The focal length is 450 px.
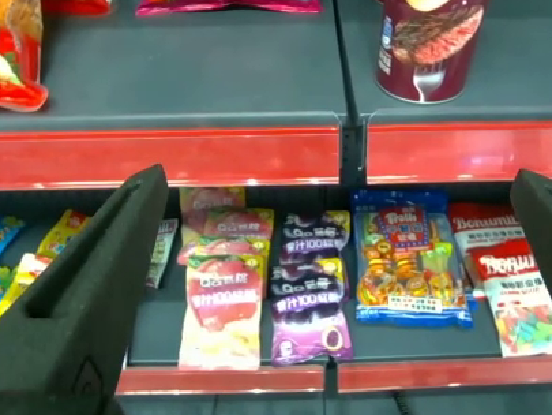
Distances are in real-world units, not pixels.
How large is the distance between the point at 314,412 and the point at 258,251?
0.465 meters

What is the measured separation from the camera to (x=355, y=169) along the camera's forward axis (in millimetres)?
304

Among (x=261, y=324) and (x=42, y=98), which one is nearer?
(x=42, y=98)

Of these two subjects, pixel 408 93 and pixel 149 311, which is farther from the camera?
pixel 149 311

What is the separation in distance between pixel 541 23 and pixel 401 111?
0.186 meters

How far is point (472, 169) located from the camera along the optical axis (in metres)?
0.291

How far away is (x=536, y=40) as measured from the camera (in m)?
0.345

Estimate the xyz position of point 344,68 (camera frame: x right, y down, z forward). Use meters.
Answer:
(0.055, -0.109, 0.348)

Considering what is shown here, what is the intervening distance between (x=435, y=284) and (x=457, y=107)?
0.402 metres

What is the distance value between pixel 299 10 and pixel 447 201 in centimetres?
48.8

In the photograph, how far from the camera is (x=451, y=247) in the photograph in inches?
26.37

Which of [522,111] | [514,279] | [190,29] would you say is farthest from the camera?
[514,279]

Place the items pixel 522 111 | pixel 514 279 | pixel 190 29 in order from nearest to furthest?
pixel 522 111 < pixel 190 29 < pixel 514 279

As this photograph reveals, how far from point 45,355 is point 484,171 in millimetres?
284

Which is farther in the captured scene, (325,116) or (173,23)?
(173,23)

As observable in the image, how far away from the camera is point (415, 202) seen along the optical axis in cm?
72.6

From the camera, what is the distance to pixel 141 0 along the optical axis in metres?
0.436

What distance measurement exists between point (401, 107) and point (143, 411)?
3.036 feet

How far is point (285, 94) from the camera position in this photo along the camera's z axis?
1.023 ft

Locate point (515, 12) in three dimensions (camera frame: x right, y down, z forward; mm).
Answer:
(214, -173, 378)

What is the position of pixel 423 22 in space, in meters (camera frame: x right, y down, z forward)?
(0.090, -0.112, 0.263)

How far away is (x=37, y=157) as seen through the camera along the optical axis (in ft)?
1.033

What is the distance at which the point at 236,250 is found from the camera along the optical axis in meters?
0.698
